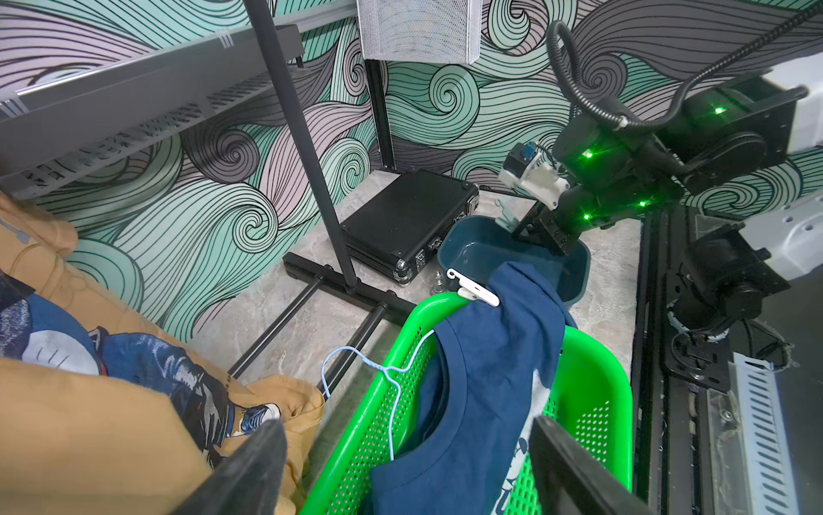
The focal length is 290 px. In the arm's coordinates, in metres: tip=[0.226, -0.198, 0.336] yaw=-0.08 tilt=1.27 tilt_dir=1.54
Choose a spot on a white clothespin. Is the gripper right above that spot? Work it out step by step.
White clothespin: at (473, 292)
Spot straight below the gripper: below the image
Gap right in the image ≈ 0.061 m
Gap up in the image ≈ 0.223 m
Image right, in the arm's axes = (cos(yaw), sin(yaw)) = (cos(-0.08), sin(-0.08)) = (0.997, -0.080)
Image up, in the arm's axes = (-sin(yaw), cos(yaw)) = (0.080, 0.997)
Move = gap right · image right + gap up · image up = 0.061 · (0.997, -0.080) + 0.223 · (0.080, 0.997) = (0.079, 0.217) m
Goal = tip + move = (0.226, -0.198) + (0.079, 0.217) = (0.305, 0.019) m
Length of the move = √(0.079² + 0.217²) = 0.231 m
Lined up (within 0.02 m)? 0.231 ≥ 0.02, so no
